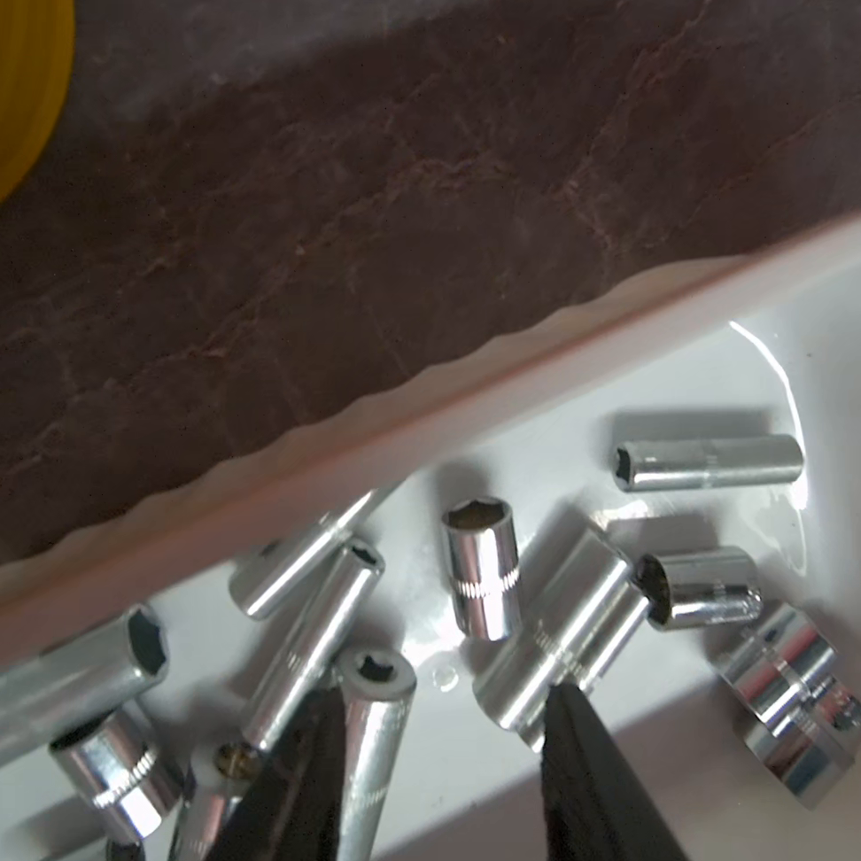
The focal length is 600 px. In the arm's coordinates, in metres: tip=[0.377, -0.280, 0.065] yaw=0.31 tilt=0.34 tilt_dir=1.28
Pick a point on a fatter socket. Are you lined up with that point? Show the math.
Fatter socket: at (563, 632)
Going straight down, the gripper lands at: (403, 566)
Error right in the picture ~ 0.039 m
Error up in the picture ~ -0.017 m
Picture right, in the arm's axes = (cos(yaw), sin(yaw)) = (cos(0.31), sin(0.31)) = (0.952, 0.305)
Picture up, in the arm's axes = (-sin(yaw), cos(yaw)) = (-0.305, 0.952)
Move = error right * picture right + error up * picture up = 0.039 * (0.952, 0.305) + (-0.017) * (-0.305, 0.952) = (0.042, -0.004) m
Goal = tip + move = (0.377, -0.280) + (0.042, -0.004) = (0.419, -0.284) m
Distance to move = sqrt(0.042**2 + (-0.004)**2) = 0.042 m
Lined up (within 0.02 m)? 0.042 >= 0.02, so no
